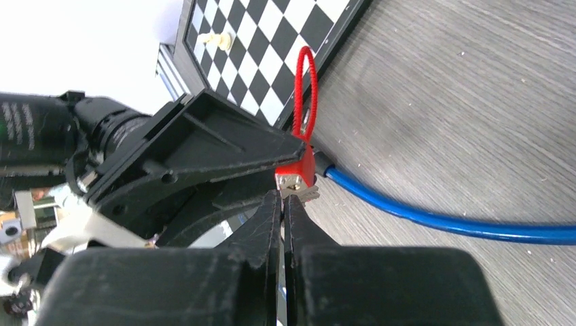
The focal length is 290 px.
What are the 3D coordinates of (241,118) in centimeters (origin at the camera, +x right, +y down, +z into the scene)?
(-3.2, -3.0, 19.4)

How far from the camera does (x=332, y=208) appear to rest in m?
0.335

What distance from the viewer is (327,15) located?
0.282 metres

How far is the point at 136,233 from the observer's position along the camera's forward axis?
19.6 cm

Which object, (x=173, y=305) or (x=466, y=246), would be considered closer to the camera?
(x=173, y=305)

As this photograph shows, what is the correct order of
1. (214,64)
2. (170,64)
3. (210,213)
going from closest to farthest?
(210,213) < (214,64) < (170,64)

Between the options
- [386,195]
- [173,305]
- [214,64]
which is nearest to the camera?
[173,305]

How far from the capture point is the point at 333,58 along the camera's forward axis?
30.0cm

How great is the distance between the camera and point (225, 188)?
0.218 metres

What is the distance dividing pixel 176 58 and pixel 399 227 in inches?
22.41

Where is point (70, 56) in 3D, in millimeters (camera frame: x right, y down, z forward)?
(-459, -225, 610)

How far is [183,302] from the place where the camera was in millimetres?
31

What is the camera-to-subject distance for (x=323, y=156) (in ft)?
1.050

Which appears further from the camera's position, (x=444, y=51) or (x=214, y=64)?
(x=214, y=64)

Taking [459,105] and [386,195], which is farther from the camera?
[386,195]

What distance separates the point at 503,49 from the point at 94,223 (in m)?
0.289

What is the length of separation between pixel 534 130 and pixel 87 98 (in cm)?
34.7

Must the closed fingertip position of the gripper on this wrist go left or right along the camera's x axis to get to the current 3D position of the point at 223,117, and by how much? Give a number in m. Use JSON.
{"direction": "left", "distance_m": 0.041}

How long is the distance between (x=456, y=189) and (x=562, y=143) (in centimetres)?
7.1

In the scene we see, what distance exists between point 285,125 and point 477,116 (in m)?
0.208

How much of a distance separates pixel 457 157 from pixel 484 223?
2.05 inches

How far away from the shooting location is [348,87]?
0.978ft

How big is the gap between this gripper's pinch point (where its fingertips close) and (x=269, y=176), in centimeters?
6.7

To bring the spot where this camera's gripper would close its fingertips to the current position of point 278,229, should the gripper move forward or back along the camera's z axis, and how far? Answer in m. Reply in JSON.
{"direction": "back", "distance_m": 0.054}

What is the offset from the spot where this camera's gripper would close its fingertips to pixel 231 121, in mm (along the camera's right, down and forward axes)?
(-36, -45, 46)

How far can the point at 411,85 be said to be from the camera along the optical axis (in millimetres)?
249

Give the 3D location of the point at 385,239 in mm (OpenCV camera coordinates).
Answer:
(94, 74, 286)
